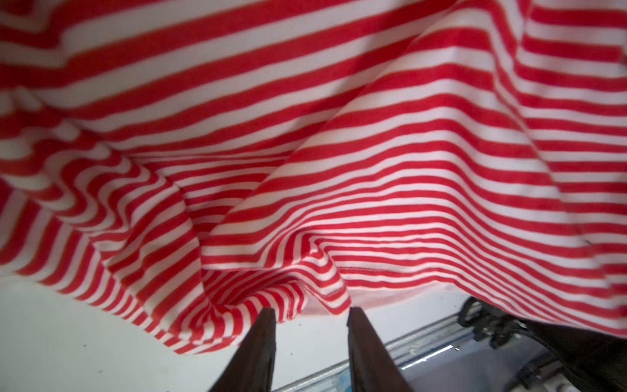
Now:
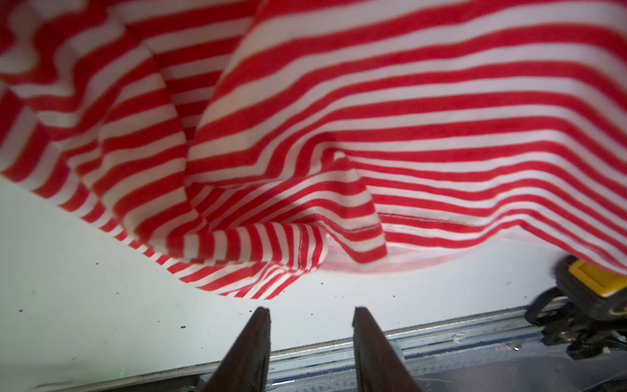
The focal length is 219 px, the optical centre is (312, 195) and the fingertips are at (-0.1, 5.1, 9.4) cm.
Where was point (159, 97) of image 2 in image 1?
[181, 218]
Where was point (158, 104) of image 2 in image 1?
[181, 223]
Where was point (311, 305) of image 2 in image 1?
[292, 345]
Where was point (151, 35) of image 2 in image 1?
[179, 179]
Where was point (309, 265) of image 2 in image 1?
[295, 314]
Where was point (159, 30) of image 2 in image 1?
[184, 172]
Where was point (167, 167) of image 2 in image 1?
[190, 265]
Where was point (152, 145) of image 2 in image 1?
[177, 252]
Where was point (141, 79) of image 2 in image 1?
[169, 207]
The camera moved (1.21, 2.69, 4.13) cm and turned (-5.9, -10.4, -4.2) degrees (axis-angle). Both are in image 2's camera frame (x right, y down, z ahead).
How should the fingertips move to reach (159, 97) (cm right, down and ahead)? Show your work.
Match in image 1: (181, 218)
Lens distortion: small, but non-square pixels can throw off triangulation
Estimated depth ≈ 7.9 cm
Right of the camera ≈ -5.6 cm
Down from the camera ≈ -3.3 cm
From the fingertips = (right, down, depth) − fingertips = (-5.6, -3.3, 7.9) − (-0.1, 5.1, 9.4) = (-5.5, -8.4, -1.5) cm
Between the fingers? no
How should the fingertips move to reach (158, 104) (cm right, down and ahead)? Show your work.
Match in image 1: (181, 223)
Lens distortion: small, but non-square pixels can throw off triangulation
Estimated depth ≈ 7.9 cm
Right of the camera ≈ -5.6 cm
Down from the camera ≈ -3.1 cm
From the fingertips = (right, down, depth) − fingertips = (-5.6, -3.1, 7.9) − (-0.1, 5.1, 9.4) = (-5.5, -8.2, -1.5) cm
Between the fingers? no
